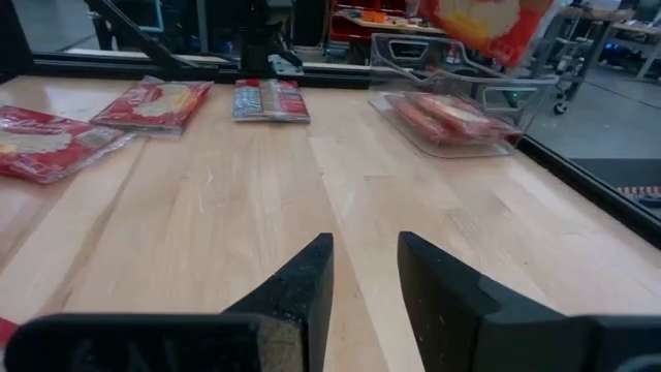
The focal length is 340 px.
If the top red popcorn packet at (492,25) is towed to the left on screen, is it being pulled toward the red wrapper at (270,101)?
yes

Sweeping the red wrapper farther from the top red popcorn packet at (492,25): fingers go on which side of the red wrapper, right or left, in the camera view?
right

